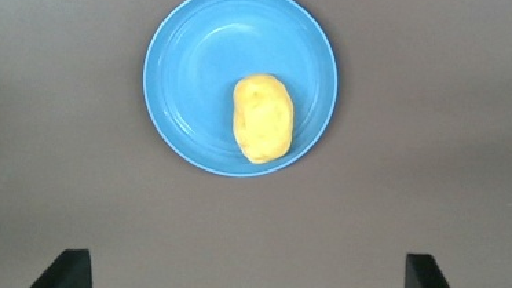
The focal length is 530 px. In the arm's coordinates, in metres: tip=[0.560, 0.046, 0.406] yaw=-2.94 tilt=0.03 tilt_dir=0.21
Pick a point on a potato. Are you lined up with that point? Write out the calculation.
Potato: at (262, 101)
Where the gripper would land: (284, 84)
Offset right in the image ≈ -0.021 m
Offset up in the image ≈ -0.013 m
Image right, in the arm's axes = (cos(yaw), sin(yaw)) = (cos(-2.94), sin(-2.94)) = (-0.980, -0.200)
Image up, in the arm's axes = (-sin(yaw), cos(yaw)) = (0.200, -0.980)
Move = offset right × image right + offset up × image up = -0.021 × (-0.980, -0.200) + (-0.013) × (0.200, -0.980) = (0.018, 0.017) m
Goal = tip + move = (0.560, 0.046) + (0.018, 0.017) = (0.578, 0.063) m
Length of the move = √(0.018² + 0.017²) = 0.025 m
Lined up (within 0.02 m)? 0.025 ≥ 0.02, so no
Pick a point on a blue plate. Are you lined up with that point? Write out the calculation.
Blue plate: at (227, 33)
Where the gripper would land: (284, 84)
Offset right in the image ≈ -0.059 m
Offset up in the image ≈ 0.052 m
Image right, in the arm's axes = (cos(yaw), sin(yaw)) = (cos(-2.94), sin(-2.94)) = (-0.980, -0.200)
Image up, in the arm's axes = (-sin(yaw), cos(yaw)) = (0.200, -0.980)
Move = offset right × image right + offset up × image up = -0.059 × (-0.980, -0.200) + 0.052 × (0.200, -0.980) = (0.068, -0.039) m
Goal = tip + move = (0.560, 0.046) + (0.068, -0.039) = (0.628, 0.007) m
Length of the move = √(0.068² + (-0.039)²) = 0.078 m
Lined up (within 0.02 m)? 0.078 ≥ 0.02, so no
